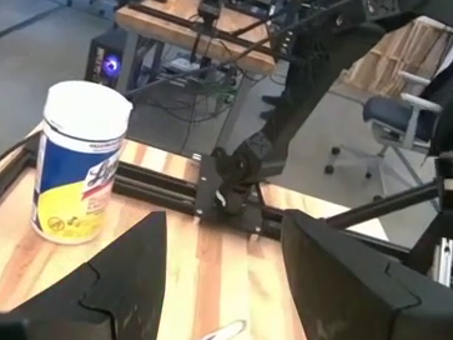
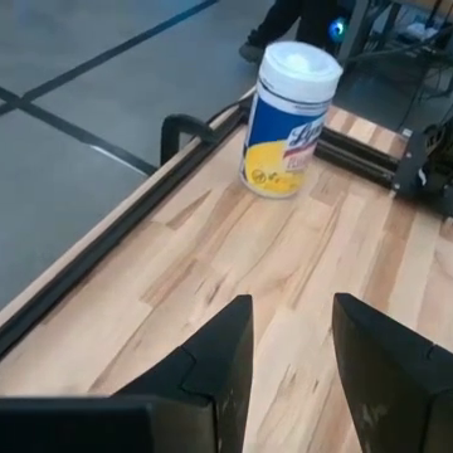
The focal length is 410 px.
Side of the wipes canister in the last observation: right.
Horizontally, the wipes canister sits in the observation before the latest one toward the left.
